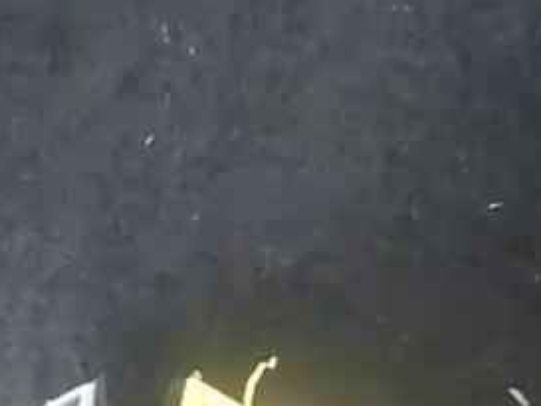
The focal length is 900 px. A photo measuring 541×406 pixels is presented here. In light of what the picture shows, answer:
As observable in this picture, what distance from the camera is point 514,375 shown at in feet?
0.434

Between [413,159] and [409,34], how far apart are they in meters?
0.017

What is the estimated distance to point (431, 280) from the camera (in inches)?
5.17

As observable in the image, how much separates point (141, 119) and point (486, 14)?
50 millimetres

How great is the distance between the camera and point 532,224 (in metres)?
0.133

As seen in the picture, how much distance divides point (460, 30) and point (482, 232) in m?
0.029

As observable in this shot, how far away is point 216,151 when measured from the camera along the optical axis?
12.8cm

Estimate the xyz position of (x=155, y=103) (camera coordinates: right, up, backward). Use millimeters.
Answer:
(-16, 14, -128)

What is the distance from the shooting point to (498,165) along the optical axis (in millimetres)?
133

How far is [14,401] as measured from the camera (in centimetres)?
12.5

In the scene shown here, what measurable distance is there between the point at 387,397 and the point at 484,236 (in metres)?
0.027

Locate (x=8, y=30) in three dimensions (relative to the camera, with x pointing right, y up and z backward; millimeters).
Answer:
(-36, 24, -126)

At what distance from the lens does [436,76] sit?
0.132 meters

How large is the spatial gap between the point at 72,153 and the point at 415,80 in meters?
0.049

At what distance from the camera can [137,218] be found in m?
0.127

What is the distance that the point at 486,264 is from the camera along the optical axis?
132mm

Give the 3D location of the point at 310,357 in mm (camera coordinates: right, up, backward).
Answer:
(6, -22, -129)
